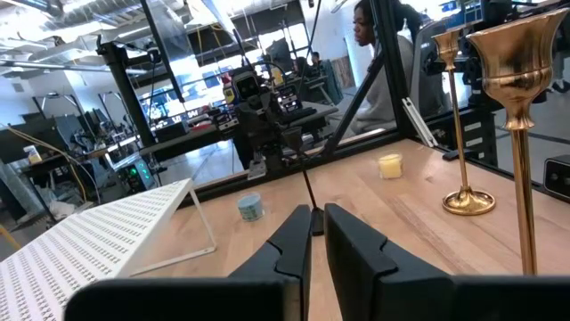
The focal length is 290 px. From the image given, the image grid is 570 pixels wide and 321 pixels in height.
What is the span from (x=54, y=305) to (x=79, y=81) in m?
5.384

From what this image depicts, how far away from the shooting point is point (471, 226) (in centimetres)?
37.8

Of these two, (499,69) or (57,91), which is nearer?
(499,69)

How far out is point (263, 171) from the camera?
0.802m

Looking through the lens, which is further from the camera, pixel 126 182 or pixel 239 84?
pixel 126 182

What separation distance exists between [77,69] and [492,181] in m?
5.376

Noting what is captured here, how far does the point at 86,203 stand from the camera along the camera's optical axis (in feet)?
13.396

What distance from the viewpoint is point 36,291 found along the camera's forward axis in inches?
10.20

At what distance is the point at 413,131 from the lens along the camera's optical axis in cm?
75.9

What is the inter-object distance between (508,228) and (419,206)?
12.2 centimetres

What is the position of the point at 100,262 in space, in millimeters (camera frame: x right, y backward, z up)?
(-180, -275, -95)

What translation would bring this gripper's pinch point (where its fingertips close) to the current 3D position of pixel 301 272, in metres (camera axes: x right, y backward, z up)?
(-0.007, 0.049, -0.004)

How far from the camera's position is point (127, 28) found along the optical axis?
4.288 meters

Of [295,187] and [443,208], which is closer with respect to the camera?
[443,208]

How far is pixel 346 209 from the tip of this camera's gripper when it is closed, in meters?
0.422

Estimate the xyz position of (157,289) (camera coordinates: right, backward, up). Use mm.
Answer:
(-16, -35, -15)

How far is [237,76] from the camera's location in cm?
61.7

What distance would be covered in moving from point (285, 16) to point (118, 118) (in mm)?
3171

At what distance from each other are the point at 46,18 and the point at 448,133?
16.518ft

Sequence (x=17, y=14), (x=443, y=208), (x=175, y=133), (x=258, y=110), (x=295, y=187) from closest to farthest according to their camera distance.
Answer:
(x=443, y=208) < (x=258, y=110) < (x=295, y=187) < (x=175, y=133) < (x=17, y=14)

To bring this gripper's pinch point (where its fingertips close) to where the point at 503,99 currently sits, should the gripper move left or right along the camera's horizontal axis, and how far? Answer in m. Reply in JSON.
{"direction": "right", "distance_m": 0.086}

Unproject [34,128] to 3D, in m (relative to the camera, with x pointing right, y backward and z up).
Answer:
(-3.275, -3.689, 0.448)

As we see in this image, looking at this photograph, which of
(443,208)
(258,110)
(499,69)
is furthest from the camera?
(258,110)

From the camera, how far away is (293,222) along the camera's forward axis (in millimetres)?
88

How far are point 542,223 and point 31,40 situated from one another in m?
5.430

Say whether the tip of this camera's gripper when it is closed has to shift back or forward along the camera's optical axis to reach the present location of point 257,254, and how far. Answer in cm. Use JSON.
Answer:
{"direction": "back", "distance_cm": 4.2}

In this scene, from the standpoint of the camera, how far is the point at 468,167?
0.529 meters
